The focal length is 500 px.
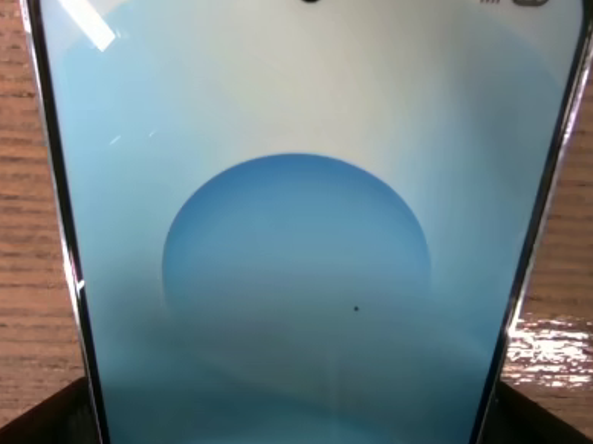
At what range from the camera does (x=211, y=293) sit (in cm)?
7.4

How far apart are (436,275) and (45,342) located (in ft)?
0.23

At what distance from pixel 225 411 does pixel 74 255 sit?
0.04 metres

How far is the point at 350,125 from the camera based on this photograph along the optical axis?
66 mm

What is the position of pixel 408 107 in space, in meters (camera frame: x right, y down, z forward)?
(0.015, -0.015, 0.065)

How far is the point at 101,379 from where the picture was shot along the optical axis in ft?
0.26

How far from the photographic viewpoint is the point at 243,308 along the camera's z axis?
7.6 centimetres

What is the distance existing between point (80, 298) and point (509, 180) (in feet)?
0.21

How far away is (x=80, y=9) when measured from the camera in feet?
0.20

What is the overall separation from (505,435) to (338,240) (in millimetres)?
45

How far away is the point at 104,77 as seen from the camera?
0.207 feet

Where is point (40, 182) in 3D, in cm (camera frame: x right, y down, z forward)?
(-4.1, -0.6, 7.9)

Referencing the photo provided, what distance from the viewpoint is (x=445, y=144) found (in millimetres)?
67

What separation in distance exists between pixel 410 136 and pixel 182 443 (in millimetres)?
64

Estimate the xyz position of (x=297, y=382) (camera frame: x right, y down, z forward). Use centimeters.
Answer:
(0.0, 2.6, 8.1)

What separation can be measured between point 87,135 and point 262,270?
0.03 m

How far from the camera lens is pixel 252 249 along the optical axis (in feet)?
0.24

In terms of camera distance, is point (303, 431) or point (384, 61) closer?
point (384, 61)

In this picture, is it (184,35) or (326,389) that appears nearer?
(184,35)

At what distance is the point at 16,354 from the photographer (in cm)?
9.3

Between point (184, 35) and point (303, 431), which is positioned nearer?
point (184, 35)
